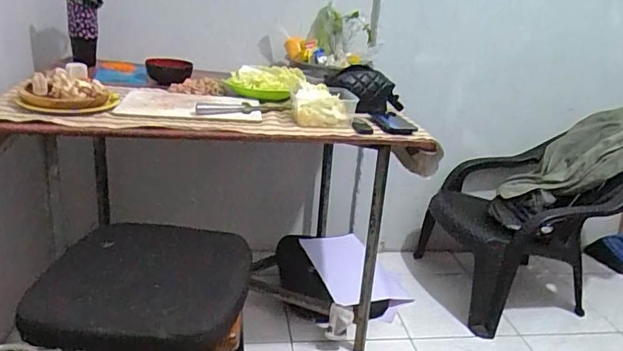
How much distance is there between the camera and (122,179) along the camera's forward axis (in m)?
1.180

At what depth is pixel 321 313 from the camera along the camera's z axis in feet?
5.341

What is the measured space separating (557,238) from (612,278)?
72.3 centimetres

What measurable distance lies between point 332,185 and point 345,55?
64.5cm

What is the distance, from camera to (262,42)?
174.7 centimetres

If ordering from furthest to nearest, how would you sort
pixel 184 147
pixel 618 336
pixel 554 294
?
pixel 554 294, pixel 618 336, pixel 184 147

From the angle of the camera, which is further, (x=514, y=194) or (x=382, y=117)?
(x=514, y=194)

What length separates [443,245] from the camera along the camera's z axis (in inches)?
85.96

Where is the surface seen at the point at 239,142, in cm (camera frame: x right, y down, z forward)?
(-16.2, -7.5, 110.6)

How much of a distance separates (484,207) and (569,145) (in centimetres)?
41.4

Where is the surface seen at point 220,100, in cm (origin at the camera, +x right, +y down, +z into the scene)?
(-26.3, -21.6, 142.4)

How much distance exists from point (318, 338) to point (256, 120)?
0.794 meters

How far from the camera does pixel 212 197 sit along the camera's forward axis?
1.226m

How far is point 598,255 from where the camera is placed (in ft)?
7.538

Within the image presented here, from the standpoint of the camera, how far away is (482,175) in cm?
208.3

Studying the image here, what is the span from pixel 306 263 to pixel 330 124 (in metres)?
0.772

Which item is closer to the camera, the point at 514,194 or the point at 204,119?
the point at 204,119

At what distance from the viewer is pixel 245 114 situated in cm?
125.0

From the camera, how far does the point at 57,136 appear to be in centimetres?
108.6

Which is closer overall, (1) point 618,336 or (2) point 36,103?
(2) point 36,103

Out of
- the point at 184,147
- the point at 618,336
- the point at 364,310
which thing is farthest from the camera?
the point at 618,336

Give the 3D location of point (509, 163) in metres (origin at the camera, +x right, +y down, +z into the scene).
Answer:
(0.838, -0.049, 2.083)

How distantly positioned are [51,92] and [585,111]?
6.947 feet
